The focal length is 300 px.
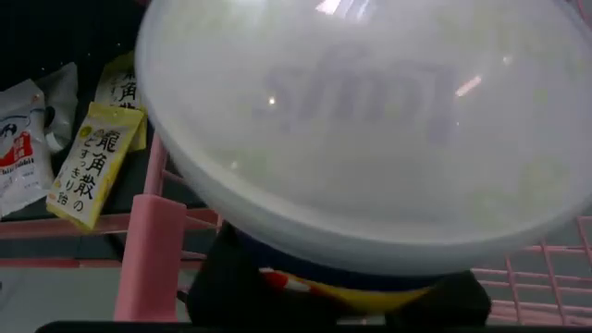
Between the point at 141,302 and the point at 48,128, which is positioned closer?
the point at 141,302

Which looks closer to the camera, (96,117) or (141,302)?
(141,302)

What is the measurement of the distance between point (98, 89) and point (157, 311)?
0.52 meters

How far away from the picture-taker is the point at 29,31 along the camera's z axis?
515mm

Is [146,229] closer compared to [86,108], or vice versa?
[146,229]

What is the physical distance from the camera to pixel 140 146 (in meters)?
0.47

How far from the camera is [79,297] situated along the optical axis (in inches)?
41.14

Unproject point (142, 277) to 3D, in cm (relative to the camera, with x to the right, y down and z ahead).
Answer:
(-7.1, 5.2, 14.3)

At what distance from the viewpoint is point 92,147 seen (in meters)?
0.48

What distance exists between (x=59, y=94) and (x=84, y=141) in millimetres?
146

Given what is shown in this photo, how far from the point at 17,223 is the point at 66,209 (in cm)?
16.0

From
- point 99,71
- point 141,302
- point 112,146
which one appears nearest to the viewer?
point 141,302

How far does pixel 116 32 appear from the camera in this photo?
50.5 centimetres

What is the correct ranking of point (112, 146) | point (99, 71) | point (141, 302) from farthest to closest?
1. point (99, 71)
2. point (112, 146)
3. point (141, 302)

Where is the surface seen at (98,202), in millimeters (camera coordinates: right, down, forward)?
(-285, 50, 443)

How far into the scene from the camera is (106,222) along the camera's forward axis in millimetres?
455

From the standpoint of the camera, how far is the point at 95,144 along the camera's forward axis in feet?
1.57

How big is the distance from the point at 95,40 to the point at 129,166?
243 millimetres

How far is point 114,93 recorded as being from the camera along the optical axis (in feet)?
1.68

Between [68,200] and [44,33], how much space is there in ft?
0.96

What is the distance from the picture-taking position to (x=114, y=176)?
454 mm

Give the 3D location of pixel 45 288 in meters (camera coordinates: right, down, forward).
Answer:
(-0.909, 0.441, 1.116)

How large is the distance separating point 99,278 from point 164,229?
1.11 m
